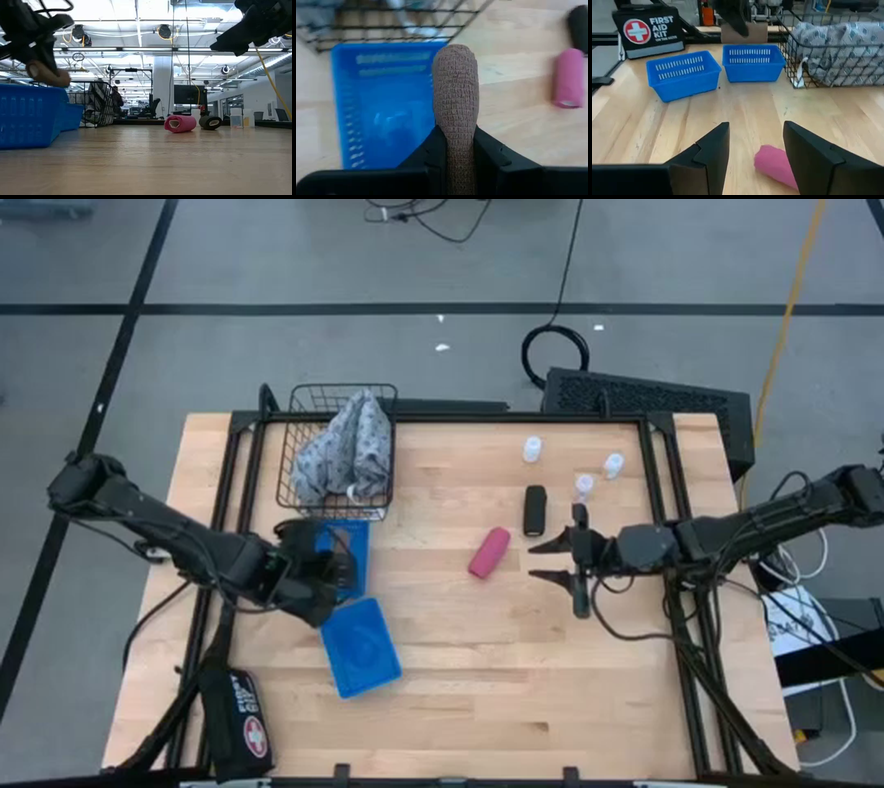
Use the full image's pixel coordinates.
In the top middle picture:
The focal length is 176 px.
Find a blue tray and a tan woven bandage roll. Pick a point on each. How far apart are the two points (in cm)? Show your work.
Blue tray: pixel (387, 108), depth ≈ 20.9 cm
Tan woven bandage roll: pixel (454, 92), depth ≈ 9.2 cm
Offset in the image plane ≈ 7.2 cm
Depth offset = 20.9 - 9.2 = 11.7 cm
Distance = sqrt(offset in the image plane^2 + depth offset^2) = sqrt(7.2^2 + 11.7^2) = 13.7 cm
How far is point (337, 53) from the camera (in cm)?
15.2
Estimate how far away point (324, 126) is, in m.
0.185
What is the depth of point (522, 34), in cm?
30.9
